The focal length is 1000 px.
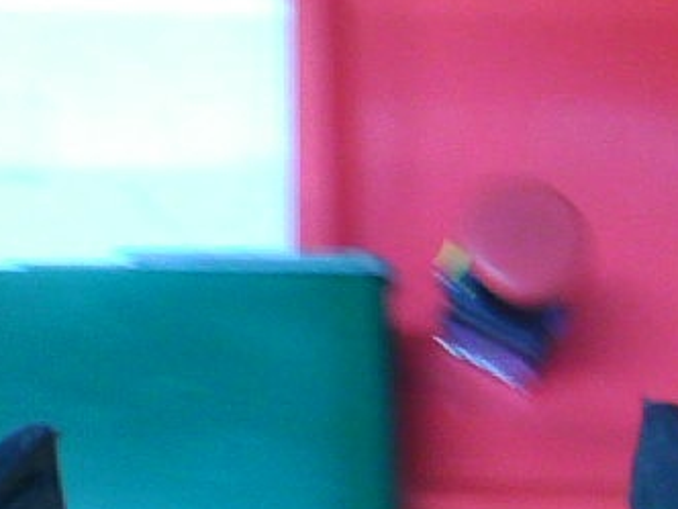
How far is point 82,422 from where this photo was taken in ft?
0.900

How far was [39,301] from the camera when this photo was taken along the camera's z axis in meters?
0.288

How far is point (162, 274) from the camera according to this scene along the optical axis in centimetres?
29.0

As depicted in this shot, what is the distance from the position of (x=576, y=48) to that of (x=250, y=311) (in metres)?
0.196

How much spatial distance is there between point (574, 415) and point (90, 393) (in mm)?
163

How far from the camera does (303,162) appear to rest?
35.1 cm

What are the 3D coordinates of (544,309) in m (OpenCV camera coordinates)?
(0.062, 0.017, 0.307)

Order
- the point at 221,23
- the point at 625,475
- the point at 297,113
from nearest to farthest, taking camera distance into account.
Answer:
1. the point at 625,475
2. the point at 297,113
3. the point at 221,23

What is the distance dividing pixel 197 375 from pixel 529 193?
4.26 inches

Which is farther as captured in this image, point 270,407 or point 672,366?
point 672,366

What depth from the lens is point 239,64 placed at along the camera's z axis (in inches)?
15.94

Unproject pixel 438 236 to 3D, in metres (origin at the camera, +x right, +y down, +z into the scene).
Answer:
(0.037, -0.007, 0.372)

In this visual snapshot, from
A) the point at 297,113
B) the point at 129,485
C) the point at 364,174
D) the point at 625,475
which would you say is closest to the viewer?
the point at 129,485

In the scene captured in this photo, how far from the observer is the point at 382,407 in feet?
0.911

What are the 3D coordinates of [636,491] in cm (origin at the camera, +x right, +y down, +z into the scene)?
(3.4, 2.7, 11.5)

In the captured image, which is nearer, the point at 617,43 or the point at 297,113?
the point at 297,113

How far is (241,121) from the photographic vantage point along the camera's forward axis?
1.293 feet

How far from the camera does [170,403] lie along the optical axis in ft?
0.906

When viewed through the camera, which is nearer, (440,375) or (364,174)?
(440,375)

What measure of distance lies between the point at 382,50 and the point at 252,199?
83mm

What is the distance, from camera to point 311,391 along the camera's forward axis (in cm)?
27.7

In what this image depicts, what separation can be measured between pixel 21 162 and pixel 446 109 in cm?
16.6
